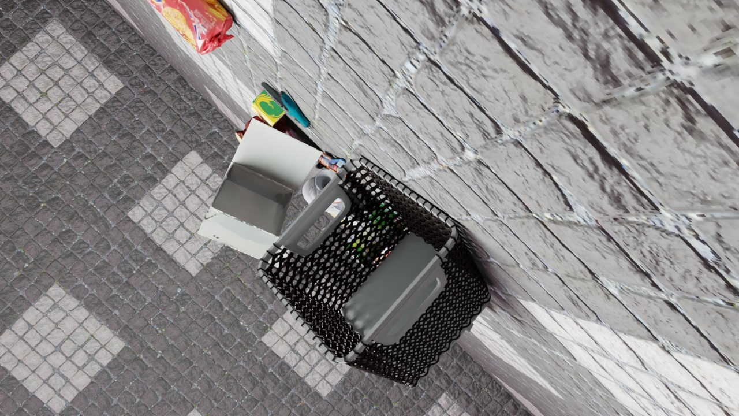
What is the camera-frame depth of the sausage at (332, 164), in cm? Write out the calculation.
Edges: (320, 156), (342, 167)
Physical span across the view ≈ 5.1 cm
Span in the image = √((342 − 320)² + (167 − 156)²) = 25 px
Focal length ≈ 530 px
Depth = focal length × physical span ÷ span in the image = 530 × 5.1 ÷ 25 = 108.1 cm
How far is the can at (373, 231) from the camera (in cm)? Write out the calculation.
Edges: (396, 212), (354, 259)
Physical span across the view ≈ 12.3 cm
Span in the image = √((396 − 354)² + (259 − 212)²) = 63 px
Depth = focal length × physical span ÷ span in the image = 530 × 12.3 ÷ 63 = 103.5 cm
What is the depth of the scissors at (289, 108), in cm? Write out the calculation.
Edges: (264, 82), (309, 128)
Physical span across the view ≈ 11.8 cm
Span in the image = √((309 − 264)² + (128 − 82)²) = 64 px
Depth = focal length × physical span ÷ span in the image = 530 × 11.8 ÷ 64 = 97.7 cm
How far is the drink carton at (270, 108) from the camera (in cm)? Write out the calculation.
Edges: (256, 97), (278, 120)
Physical span across the view ≈ 6.8 cm
Span in the image = √((278 − 256)² + (120 − 97)²) = 32 px
Depth = focal length × physical span ÷ span in the image = 530 × 6.8 ÷ 32 = 112.6 cm
